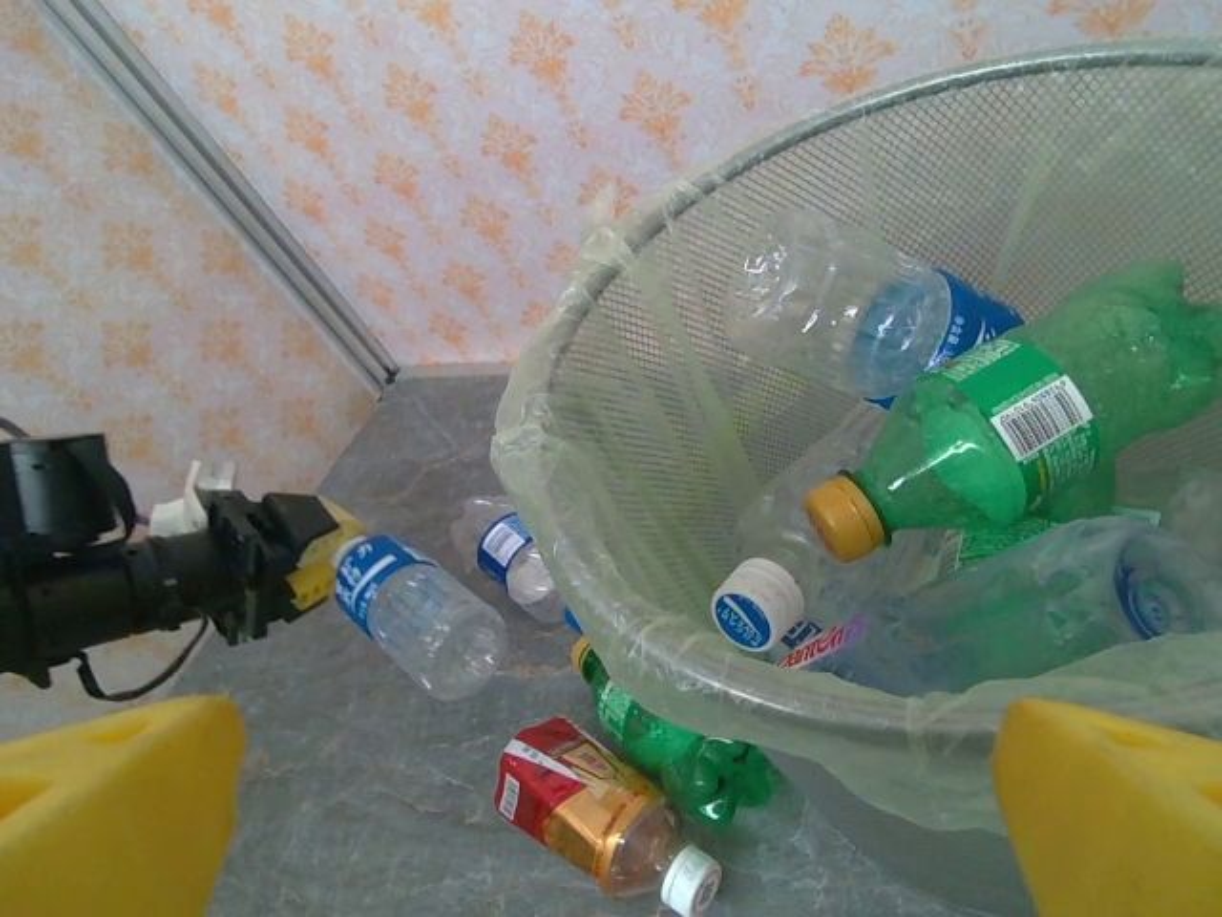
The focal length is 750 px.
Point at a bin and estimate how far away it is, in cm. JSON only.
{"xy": [1051, 170], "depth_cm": 28.7}
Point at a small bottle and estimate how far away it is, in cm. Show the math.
Pixel: (443, 635)
Endpoints: (345, 546), (489, 677)
Size in the image = √((489 − 345)² + (677 − 546)²) = 195 px
Physical size ≈ 13.2 cm
Depth = focal length × physical size ÷ size in the image = 750 × 13.2 ÷ 195 = 50.8 cm
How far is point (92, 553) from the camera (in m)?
0.425
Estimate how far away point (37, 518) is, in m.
0.397
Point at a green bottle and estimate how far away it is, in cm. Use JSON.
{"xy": [711, 778], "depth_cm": 37.7}
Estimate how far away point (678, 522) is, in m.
0.333
